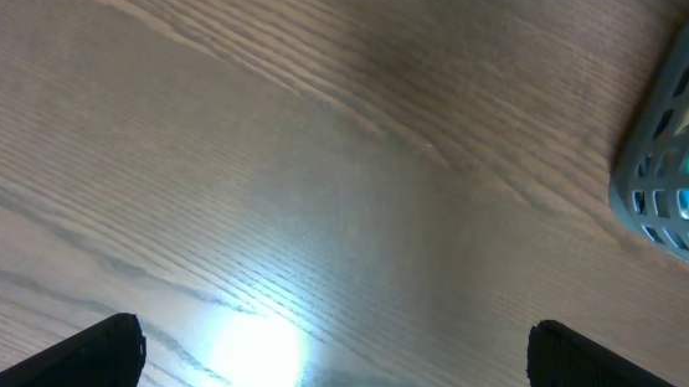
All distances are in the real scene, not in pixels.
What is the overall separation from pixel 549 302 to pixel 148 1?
0.431 metres

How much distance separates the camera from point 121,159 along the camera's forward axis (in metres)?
0.340

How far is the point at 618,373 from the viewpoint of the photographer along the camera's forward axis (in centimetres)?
6.7

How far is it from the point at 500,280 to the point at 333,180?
168 millimetres

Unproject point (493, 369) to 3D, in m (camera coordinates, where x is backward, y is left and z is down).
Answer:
(-0.347, -0.128, 0.151)

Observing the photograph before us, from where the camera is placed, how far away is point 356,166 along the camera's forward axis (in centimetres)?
34.5

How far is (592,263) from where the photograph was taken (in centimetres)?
34.9

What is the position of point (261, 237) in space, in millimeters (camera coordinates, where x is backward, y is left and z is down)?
(-342, 71, 38)

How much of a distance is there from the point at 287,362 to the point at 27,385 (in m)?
0.304

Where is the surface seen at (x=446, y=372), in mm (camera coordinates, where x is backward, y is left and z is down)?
(-346, -87, 154)

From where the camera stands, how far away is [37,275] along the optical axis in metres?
0.337

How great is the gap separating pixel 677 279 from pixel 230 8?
1.481 ft

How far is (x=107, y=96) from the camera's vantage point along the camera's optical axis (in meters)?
0.340

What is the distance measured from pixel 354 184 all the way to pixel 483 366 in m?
0.192

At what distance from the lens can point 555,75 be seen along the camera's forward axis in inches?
13.76

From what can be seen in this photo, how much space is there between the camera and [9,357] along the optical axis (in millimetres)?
337

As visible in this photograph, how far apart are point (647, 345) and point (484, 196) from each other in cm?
19.2

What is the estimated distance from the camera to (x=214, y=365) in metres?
0.341
